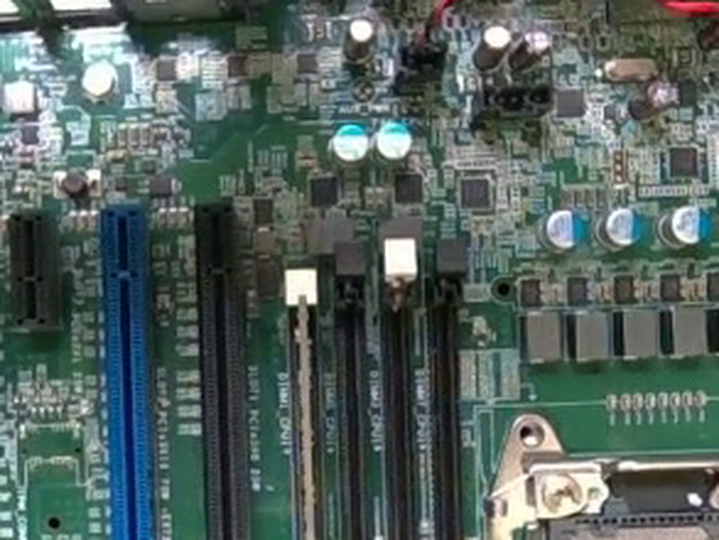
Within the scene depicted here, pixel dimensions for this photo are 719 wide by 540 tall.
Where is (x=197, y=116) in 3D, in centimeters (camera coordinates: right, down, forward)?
(-3.7, -3.5, 21.8)

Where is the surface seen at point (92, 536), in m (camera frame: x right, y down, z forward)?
(-0.060, 0.060, 0.210)

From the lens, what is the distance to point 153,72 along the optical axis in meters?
0.218

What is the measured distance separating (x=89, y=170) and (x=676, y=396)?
0.140m

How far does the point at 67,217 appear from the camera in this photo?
8.43 inches

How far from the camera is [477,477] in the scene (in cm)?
21.7

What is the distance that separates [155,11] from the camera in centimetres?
21.4

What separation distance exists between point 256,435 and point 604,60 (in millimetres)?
114

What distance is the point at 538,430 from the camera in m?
0.219

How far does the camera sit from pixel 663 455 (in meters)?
0.220

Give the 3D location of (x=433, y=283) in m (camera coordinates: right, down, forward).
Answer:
(0.016, 0.003, 0.216)

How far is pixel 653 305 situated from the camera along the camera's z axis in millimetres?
223

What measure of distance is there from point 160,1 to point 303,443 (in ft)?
0.331

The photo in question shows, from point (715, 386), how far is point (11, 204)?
16.3 cm

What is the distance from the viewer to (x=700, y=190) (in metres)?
0.225

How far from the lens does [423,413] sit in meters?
0.216

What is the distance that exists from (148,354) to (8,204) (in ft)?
0.157

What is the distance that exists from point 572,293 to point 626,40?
5.8 cm
